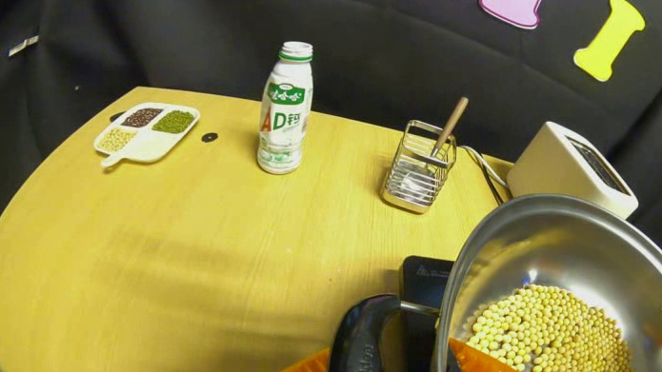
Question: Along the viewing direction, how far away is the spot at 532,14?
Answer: ~43.5 centimetres

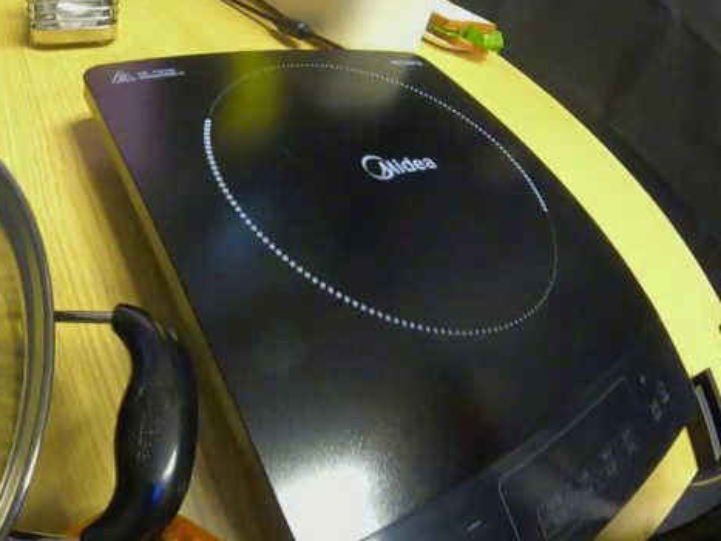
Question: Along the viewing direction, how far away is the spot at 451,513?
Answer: ~15.9 centimetres

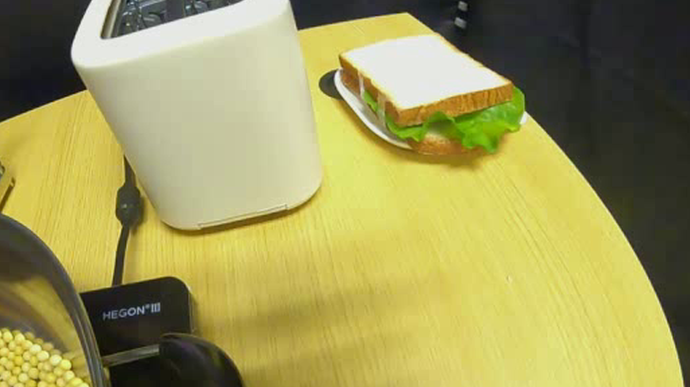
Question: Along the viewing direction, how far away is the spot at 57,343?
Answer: ~16.1 centimetres

